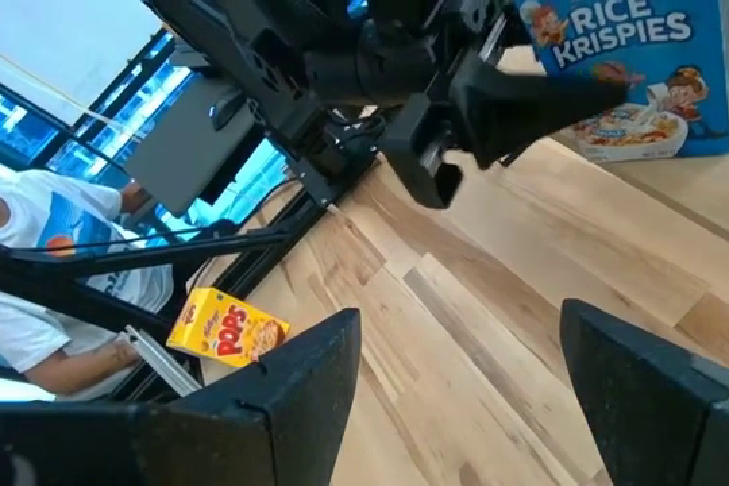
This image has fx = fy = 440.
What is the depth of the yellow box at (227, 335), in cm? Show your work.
True span ≈ 7.0 cm
Opposite edges: (216, 359), (243, 303)
Apparent span = √((243 - 216)² + (359 - 303)²) = 62 px
Distance = focal length · true span / apparent span = 440 · 7.0 / 62 = 49.7 cm
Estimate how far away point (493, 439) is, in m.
0.363
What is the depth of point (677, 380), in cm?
6.5
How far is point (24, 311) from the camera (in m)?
0.882
